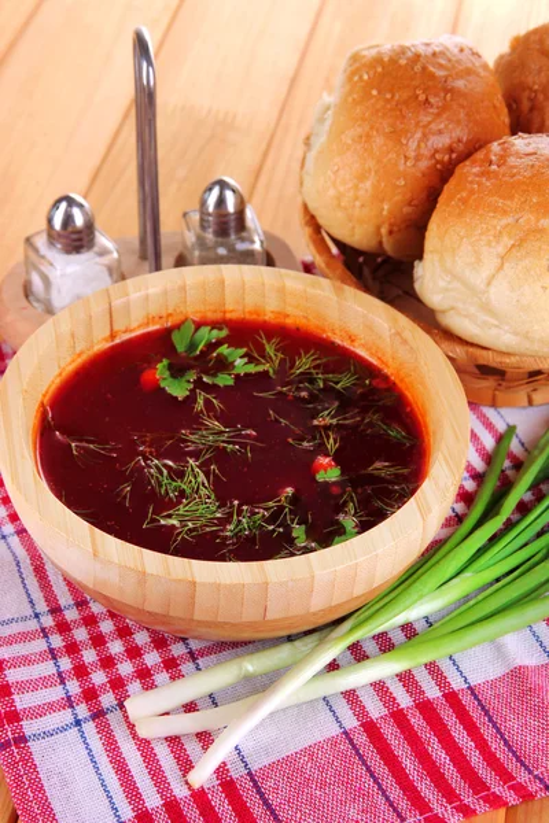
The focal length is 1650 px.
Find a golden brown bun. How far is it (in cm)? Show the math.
Location: (398, 140)
Opposite edges: (330, 233), (467, 44)
Size in the image = sqrt((467 - 330)**2 + (233 - 44)**2) = 233 px
Real size ~ 10.5 cm
Depth = focal length * real size / size in the image = 1650 * 10.5 / 233 = 74.4 cm
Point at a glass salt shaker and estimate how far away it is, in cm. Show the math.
Location: (67, 257)
Opposite edges: (48, 313), (87, 203)
Size in the image = sqrt((87 - 48)**2 + (313 - 203)**2) = 117 px
Real size ~ 5.4 cm
Depth = focal length * real size / size in the image = 1650 * 5.4 / 117 = 76.2 cm
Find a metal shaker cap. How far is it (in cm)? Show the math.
Location: (223, 209)
Opposite edges: (223, 177), (223, 236)
Size in the image = 236 - 177 = 59 px
Real size ~ 2.8 cm
Depth = focal length * real size / size in the image = 1650 * 2.8 / 59 = 78.3 cm
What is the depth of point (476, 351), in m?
0.72
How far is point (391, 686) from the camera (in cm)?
64.5
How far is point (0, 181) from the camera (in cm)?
89.8
